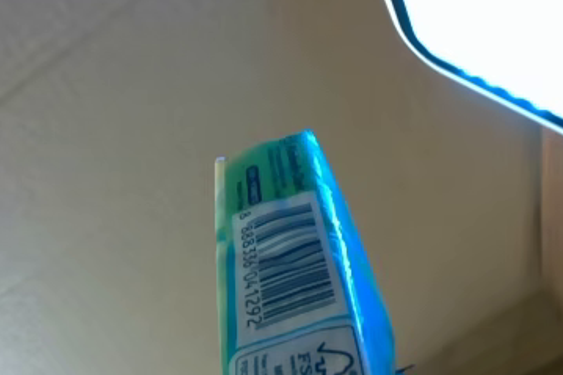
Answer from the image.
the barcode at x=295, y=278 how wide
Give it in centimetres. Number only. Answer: 1.1
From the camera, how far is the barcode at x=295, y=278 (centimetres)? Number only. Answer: 7.9
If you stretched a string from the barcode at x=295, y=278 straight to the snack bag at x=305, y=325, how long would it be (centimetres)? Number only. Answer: 0.8
